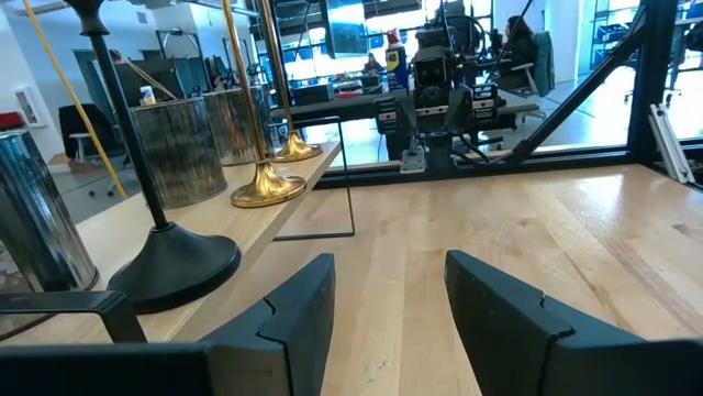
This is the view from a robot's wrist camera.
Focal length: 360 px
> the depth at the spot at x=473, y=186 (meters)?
0.667m
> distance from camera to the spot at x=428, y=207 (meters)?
0.609m
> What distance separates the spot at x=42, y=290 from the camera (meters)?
0.178m
